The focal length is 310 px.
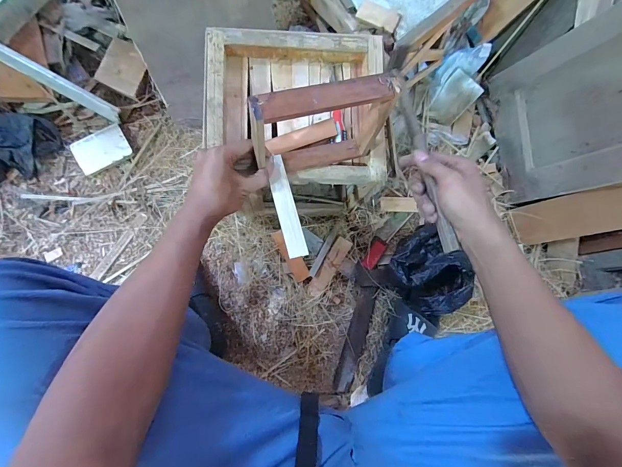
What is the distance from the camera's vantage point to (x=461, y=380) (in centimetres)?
47.2

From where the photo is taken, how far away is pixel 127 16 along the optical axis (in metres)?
0.605

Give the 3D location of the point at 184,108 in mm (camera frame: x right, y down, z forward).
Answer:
(-298, -294, 723)

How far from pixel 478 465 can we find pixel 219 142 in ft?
1.759

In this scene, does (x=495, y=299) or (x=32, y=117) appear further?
(x=32, y=117)

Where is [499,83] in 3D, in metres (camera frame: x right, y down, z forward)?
(0.504, -0.401, 0.818)

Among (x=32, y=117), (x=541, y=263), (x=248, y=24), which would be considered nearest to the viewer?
(x=248, y=24)

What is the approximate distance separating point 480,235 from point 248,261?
1.662 feet

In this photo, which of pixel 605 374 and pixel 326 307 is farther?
pixel 326 307

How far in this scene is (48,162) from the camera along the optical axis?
0.734 m

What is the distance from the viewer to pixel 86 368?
0.238 m

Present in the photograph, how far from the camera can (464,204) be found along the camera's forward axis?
34.5cm

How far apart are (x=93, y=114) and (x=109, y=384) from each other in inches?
30.85

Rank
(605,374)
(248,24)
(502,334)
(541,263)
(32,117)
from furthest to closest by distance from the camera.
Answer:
(541,263)
(32,117)
(248,24)
(502,334)
(605,374)

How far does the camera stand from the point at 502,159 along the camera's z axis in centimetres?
79.5

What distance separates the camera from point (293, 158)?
46.3cm

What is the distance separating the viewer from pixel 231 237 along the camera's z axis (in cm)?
72.3

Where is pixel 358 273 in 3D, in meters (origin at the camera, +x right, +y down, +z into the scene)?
(0.113, 0.094, 0.726)

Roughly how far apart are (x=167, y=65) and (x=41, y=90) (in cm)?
31.4

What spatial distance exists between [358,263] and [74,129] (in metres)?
0.771

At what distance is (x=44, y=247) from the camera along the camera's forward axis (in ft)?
2.344

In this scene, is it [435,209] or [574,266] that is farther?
[574,266]

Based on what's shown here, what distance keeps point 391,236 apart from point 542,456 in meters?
0.484
